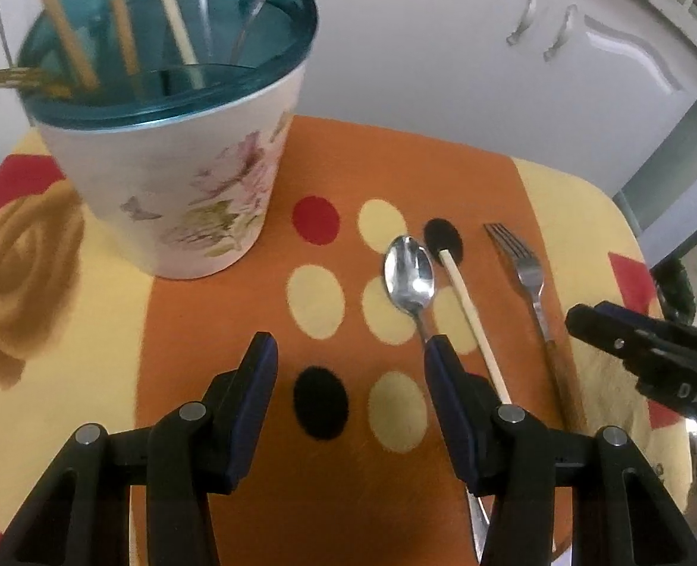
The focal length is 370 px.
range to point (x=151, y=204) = 0.11 m.
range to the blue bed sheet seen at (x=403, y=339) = Not in frame.
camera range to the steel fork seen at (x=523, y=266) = 0.23 m.
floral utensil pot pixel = (x=188, y=189)
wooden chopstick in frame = Yes.
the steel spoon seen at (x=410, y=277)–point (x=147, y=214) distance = 0.13 m.
